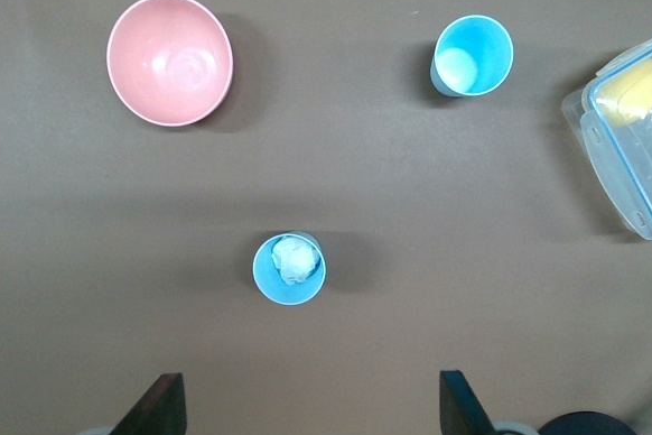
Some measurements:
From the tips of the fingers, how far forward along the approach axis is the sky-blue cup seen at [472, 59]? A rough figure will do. 351mm
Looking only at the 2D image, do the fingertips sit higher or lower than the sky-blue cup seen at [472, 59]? lower
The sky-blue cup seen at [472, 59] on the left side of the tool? no
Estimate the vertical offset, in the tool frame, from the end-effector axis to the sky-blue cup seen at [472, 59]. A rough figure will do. 201mm up
